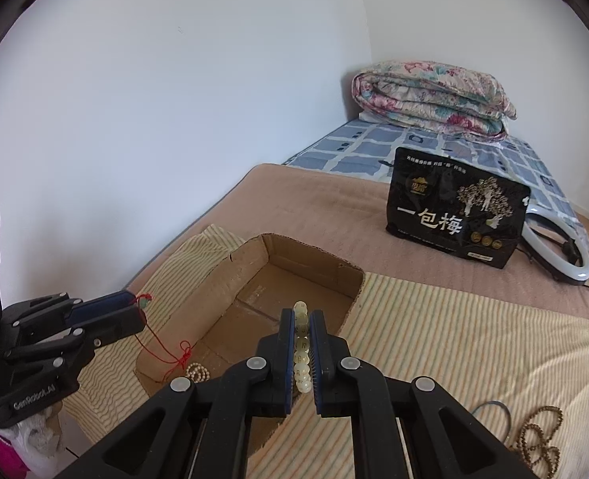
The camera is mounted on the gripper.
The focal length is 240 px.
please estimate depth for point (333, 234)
42.1 cm or so.
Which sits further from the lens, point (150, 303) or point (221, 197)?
The farther one is point (221, 197).
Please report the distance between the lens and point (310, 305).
The camera is 31.2 cm from point (310, 305).
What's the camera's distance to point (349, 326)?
The depth is 28.5 cm.
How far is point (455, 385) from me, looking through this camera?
19.5 cm from the camera.
